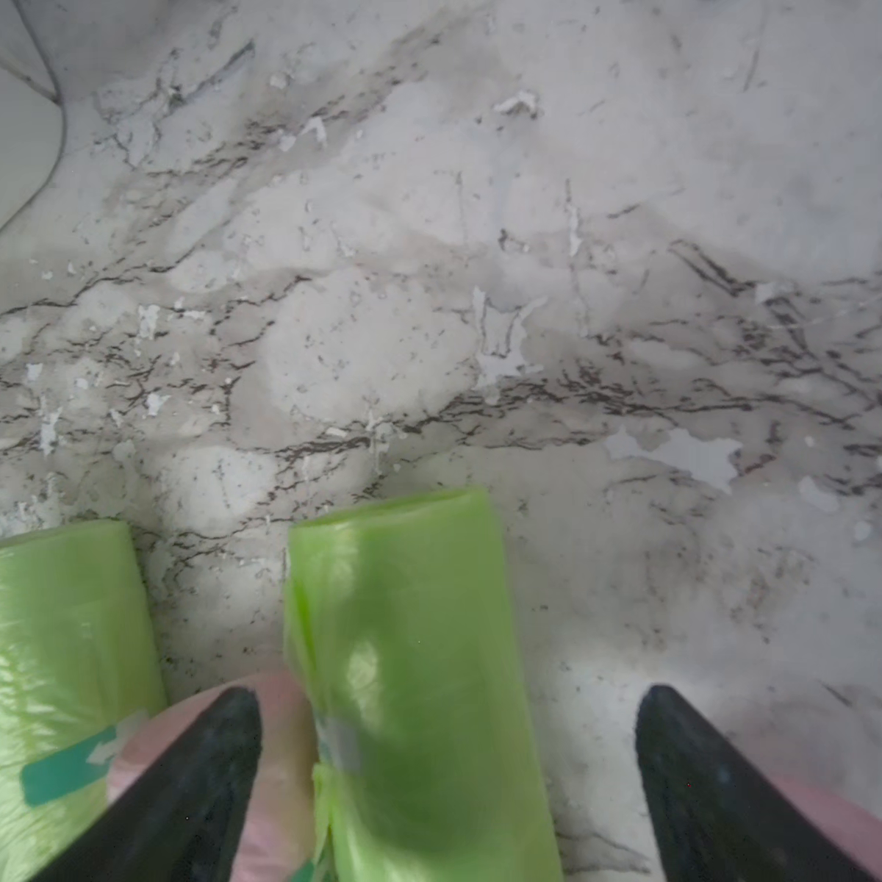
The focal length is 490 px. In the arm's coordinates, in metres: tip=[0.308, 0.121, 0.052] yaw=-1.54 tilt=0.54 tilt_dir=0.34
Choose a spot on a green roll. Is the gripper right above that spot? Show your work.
Green roll: pixel (411, 688)
Going straight down, the gripper lands at: (442, 706)
Offset right in the image: about -0.006 m
Offset up in the image: about 0.003 m
Image right, in the arm's axes = (cos(yaw), sin(yaw)) = (cos(-1.54), sin(-1.54)) = (0.031, -1.000)
Image up, in the arm's axes = (-sin(yaw), cos(yaw)) = (1.000, 0.031)
Move = offset right * image right + offset up * image up = -0.006 * (0.031, -1.000) + 0.003 * (1.000, 0.031) = (0.003, 0.006) m
Goal = tip + move = (0.308, 0.121) + (0.003, 0.006) = (0.311, 0.127) m
Length of the move = sqrt(0.003^2 + 0.006^2) = 0.007 m
Lined up (within 0.02 m)? 0.007 < 0.02, so yes
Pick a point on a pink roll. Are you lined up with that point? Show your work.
Pink roll: pixel (275, 765)
Going straight down, the gripper lands at: (442, 706)
Offset right in the image: about -0.043 m
Offset up in the image: about -0.023 m
Image right, in the arm's axes = (cos(yaw), sin(yaw)) = (cos(-1.54), sin(-1.54)) = (0.031, -1.000)
Image up, in the arm's axes = (-sin(yaw), cos(yaw)) = (1.000, 0.031)
Move = offset right * image right + offset up * image up = -0.043 * (0.031, -1.000) + (-0.023) * (1.000, 0.031) = (-0.024, 0.042) m
Goal = tip + move = (0.308, 0.121) + (-0.024, 0.042) = (0.284, 0.163) m
Length of the move = sqrt((-0.024)^2 + 0.042^2) = 0.048 m
Lined up (within 0.02 m)? 0.048 >= 0.02, so no
